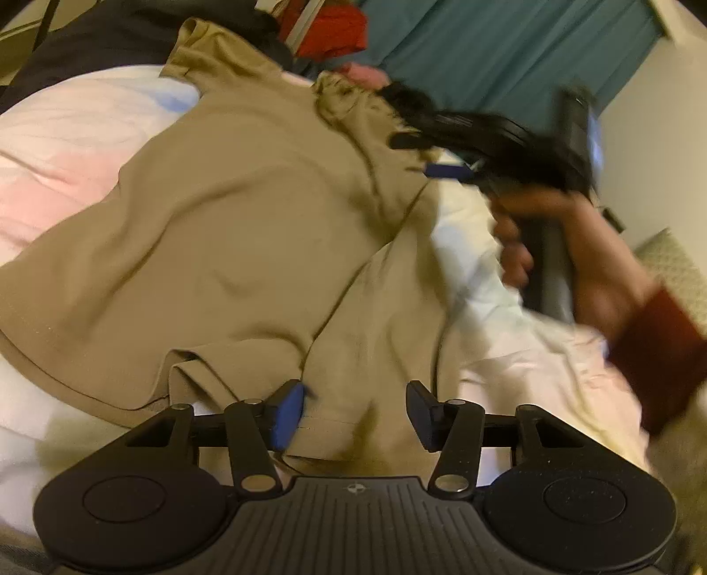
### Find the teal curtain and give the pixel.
(499,48)

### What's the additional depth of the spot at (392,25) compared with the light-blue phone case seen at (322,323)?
not visible

